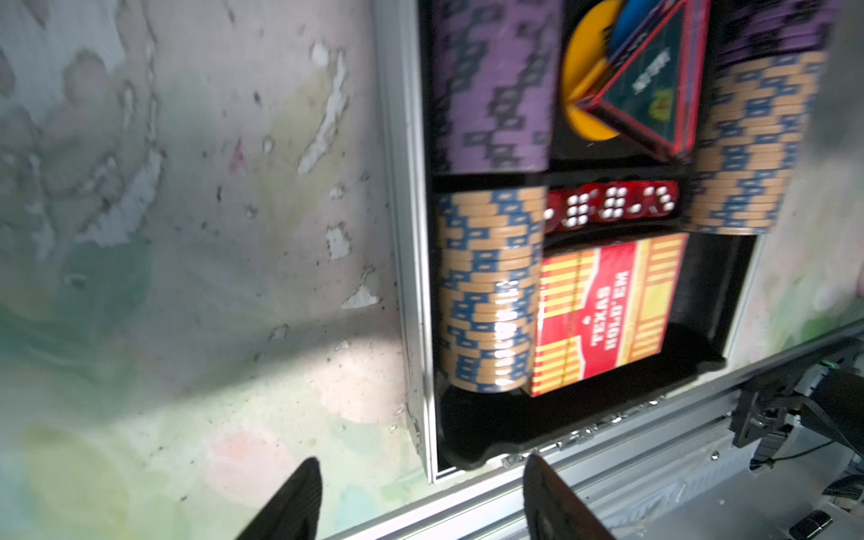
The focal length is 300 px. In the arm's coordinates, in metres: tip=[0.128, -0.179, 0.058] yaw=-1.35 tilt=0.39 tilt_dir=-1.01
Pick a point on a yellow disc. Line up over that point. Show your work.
Yellow disc: pixel (586, 49)
Going straight down, the gripper lands at: (387, 357)
Offset right in the picture: about 0.074 m
Offset up in the picture: about 0.116 m
Picture right, in the arm's axes = (cos(yaw), sin(yaw)) = (cos(-1.35), sin(-1.35)) = (0.219, -0.976)
Picture up, in the arm's axes = (-sin(yaw), cos(yaw)) = (0.976, 0.219)
Move = offset right * picture right + offset up * picture up = 0.074 * (0.219, -0.976) + 0.116 * (0.976, 0.219) = (0.129, -0.047) m
Target = tip + move = (0.128, -0.179) + (0.129, -0.047) = (0.257, -0.226) m
Distance to move = sqrt(0.129^2 + (-0.047)^2) = 0.137 m
Lined up already (within 0.02 m)? 0.137 >= 0.02, so no
